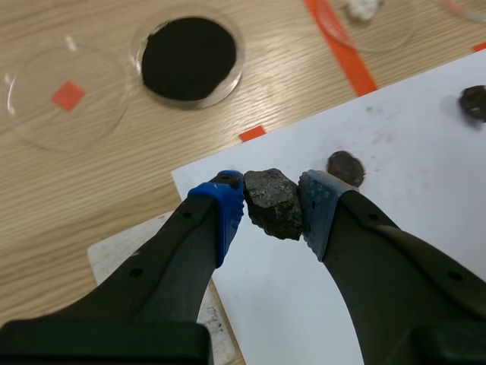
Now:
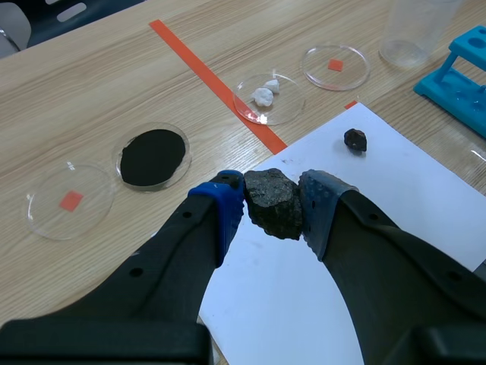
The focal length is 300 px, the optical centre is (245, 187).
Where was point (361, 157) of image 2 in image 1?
[476, 130]
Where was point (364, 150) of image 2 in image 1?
[484, 121]
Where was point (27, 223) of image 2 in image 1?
[5, 115]
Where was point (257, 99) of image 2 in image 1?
[353, 6]
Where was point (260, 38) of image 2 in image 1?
out of view
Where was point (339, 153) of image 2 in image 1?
[445, 117]
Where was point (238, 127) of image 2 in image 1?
[316, 42]
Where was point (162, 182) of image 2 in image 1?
[196, 100]
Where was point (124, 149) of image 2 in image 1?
[150, 36]
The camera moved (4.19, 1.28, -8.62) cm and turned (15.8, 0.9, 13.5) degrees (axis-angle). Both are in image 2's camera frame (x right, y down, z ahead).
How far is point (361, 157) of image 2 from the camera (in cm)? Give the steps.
Same point in image 1: (476, 130)
Lens distortion: small
Corrected for the turn = (476, 130) rotated by (-15.8, -0.9, -13.5) degrees = (451, 164)
Disparity in x = 451 − 361 = 90 px
Pixels from centre = 451 − 245 = 206 px
Depth = (focal length × move right − pixels from centre × move ahead) / disparity = (300 × 4.19 − 206 × (-8.62)) / 90 = (1257 − (-1775.72)) / 90 = 3032.72 / 90 = 33.7 cm
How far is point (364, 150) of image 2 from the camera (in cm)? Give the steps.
Same point in image 1: (484, 121)
Lens distortion: small
Corrected for the turn = (484, 121) rotated by (-15.8, -0.9, -13.5) degrees = (455, 154)
Disparity in x = 455 − 364 = 91 px
Pixels from centre = 455 − 245 = 210 px
Depth = (focal length × move right − pixels from centre × move ahead) / disparity = (300 × 4.19 − 210 × (-8.62)) / 91 = (1257 − (-1810.2)) / 91 = 3067.2 / 91 = 33.7 cm
